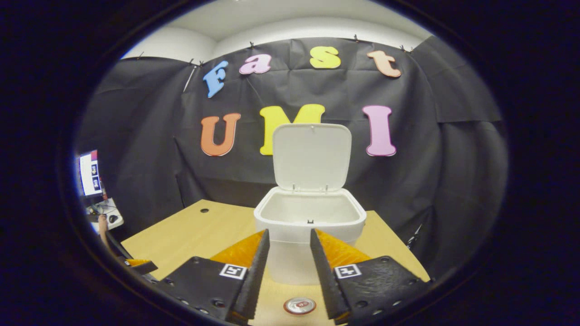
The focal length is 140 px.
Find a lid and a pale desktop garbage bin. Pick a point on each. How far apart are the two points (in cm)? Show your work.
Lid: at (311, 145), depth ~ 36.1 cm
Pale desktop garbage bin: at (309, 203), depth ~ 39.5 cm
Offset across the image ~ 17.7 cm
Depth offset = 39.5 - 36.1 = 3.4 cm
Total distance = sqrt(offset across the image**2 + depth offset**2) = sqrt(17.7**2 + 3.4**2) = 18.0 cm
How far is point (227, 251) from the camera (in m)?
0.084
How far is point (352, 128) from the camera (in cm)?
67.1
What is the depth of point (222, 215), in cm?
68.3
